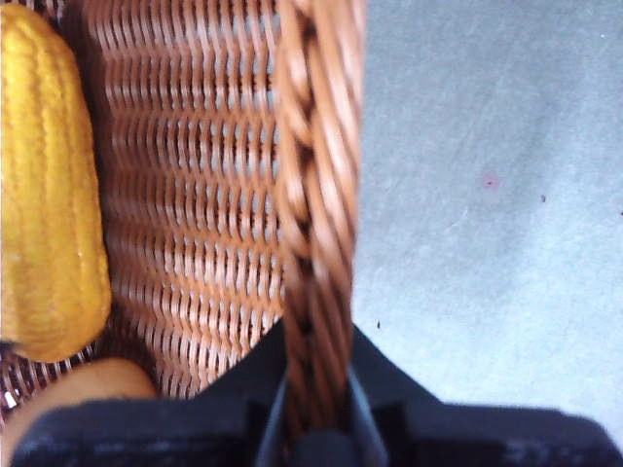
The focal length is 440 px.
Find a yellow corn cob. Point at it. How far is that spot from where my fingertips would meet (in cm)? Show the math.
Where the fingertips would meet: at (318, 316), depth ≈ 13.4 cm
Yellow corn cob: at (54, 267), depth ≈ 18.8 cm
Forward = object depth − fingertip depth = 18.8 − 13.4 = 5.4 cm
Right of the fingertips ≈ -11.2 cm
Down from the fingertips ≈ -1.1 cm
Total distance = √(forward² + right² + down²) = √(5.4² + (-11.2)² + (-1.1)²) = 12.5 cm
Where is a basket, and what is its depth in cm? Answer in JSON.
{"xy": [226, 102], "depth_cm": 16.6}
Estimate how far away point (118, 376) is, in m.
0.199
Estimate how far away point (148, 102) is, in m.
0.184
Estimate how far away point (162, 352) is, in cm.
19.8
